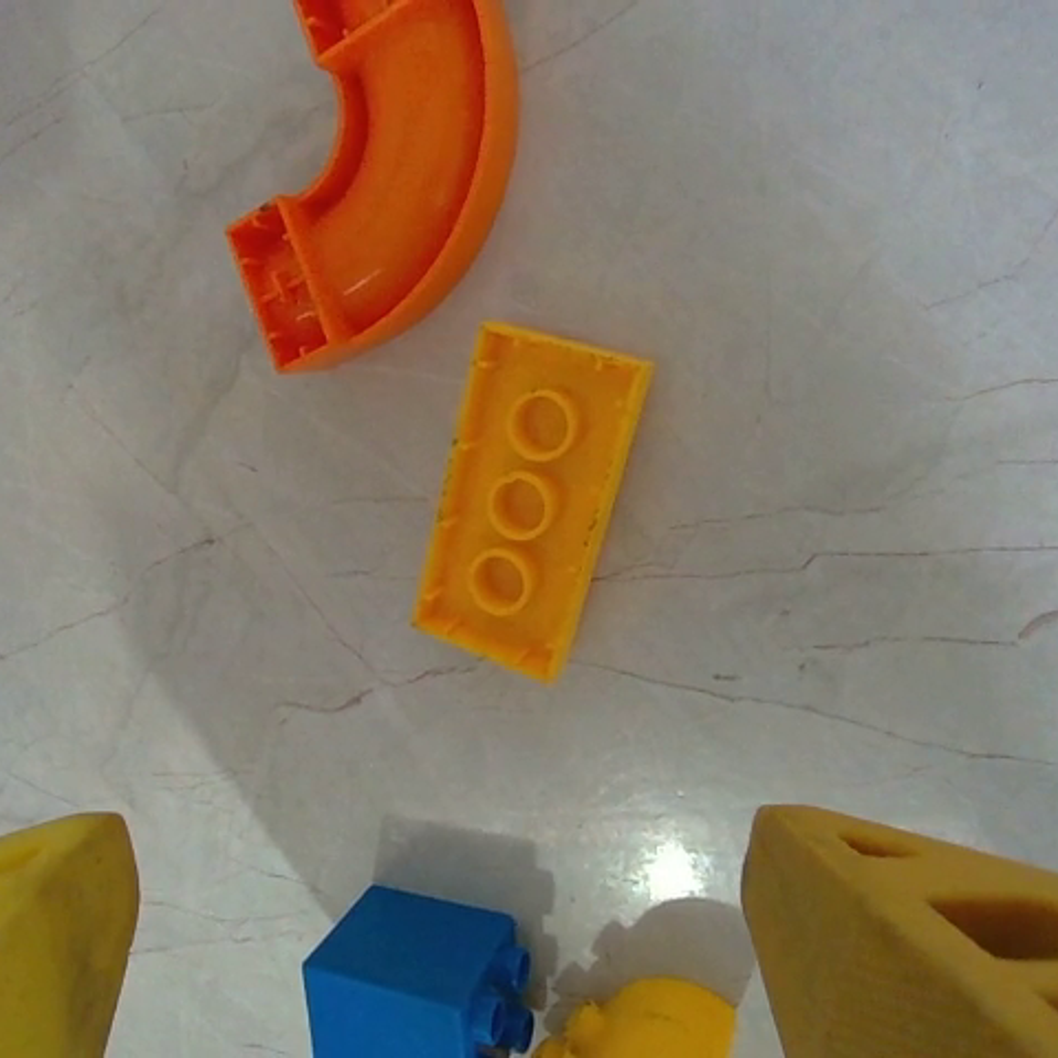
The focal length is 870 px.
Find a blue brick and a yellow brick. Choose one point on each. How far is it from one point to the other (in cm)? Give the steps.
Blue brick: pixel (413, 968), depth: about 18.5 cm
Yellow brick: pixel (530, 499), depth: about 16.7 cm
Gap across the image: about 10.3 cm
Depth gap = 18.5 - 16.7 = 1.8 cm
Distance = sqrt(gap across the image^2 + depth gap^2) = sqrt(10.3^2 + 1.8^2) = 10.5 cm
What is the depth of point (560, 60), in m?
0.157
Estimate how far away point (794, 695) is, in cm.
16.2
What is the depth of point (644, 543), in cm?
16.9
